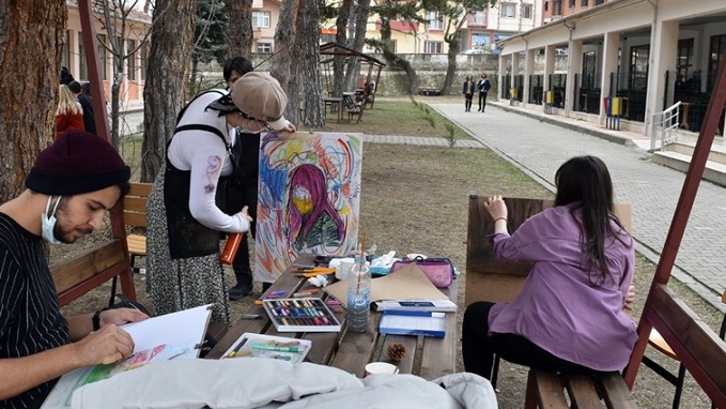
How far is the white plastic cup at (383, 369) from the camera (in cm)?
296.1
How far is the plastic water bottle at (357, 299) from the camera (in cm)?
339.3
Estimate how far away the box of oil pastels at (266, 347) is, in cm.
303.5
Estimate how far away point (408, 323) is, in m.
3.486
